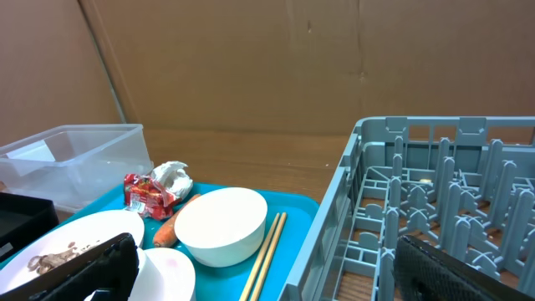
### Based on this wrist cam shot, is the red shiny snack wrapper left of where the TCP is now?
Yep

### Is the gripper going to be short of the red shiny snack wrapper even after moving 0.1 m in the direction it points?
Yep

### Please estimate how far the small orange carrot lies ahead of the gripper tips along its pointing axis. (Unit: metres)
0.204

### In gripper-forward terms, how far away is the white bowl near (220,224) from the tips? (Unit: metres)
0.203

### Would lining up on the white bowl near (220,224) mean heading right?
Nope

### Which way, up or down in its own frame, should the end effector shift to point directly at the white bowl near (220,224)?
down

